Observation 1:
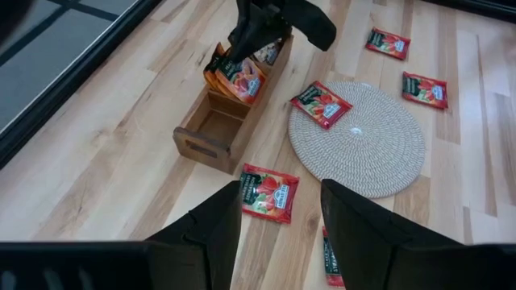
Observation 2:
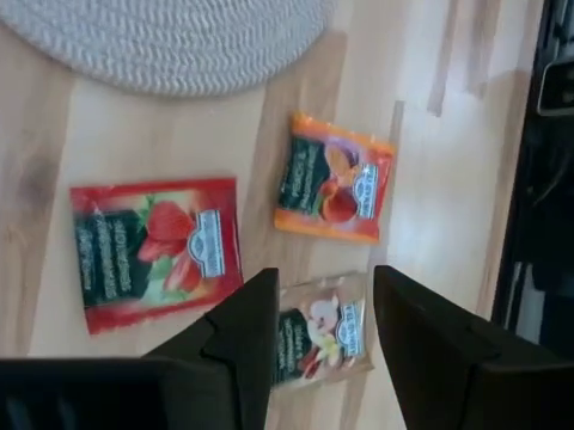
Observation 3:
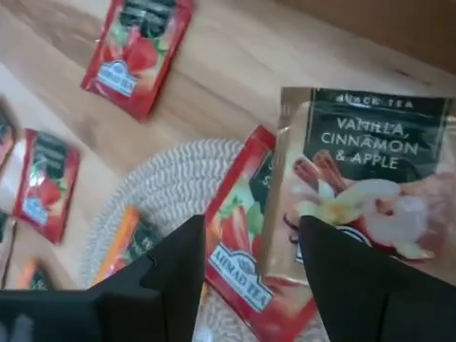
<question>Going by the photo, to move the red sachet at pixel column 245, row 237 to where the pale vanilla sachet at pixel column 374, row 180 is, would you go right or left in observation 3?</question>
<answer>Right.</answer>
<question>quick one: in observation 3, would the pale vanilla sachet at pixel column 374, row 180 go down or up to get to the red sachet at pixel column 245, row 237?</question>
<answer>Down.</answer>
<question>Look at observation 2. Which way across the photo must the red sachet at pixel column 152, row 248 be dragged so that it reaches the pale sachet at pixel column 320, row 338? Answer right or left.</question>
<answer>Right.</answer>
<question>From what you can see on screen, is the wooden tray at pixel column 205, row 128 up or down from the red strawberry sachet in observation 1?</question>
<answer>Up.</answer>
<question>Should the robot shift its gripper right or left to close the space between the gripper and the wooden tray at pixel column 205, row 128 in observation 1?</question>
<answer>Left.</answer>
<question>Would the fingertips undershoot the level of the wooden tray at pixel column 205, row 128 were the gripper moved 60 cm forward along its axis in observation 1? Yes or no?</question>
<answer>No.</answer>
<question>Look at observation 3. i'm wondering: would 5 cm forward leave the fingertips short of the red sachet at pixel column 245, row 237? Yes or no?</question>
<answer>No.</answer>
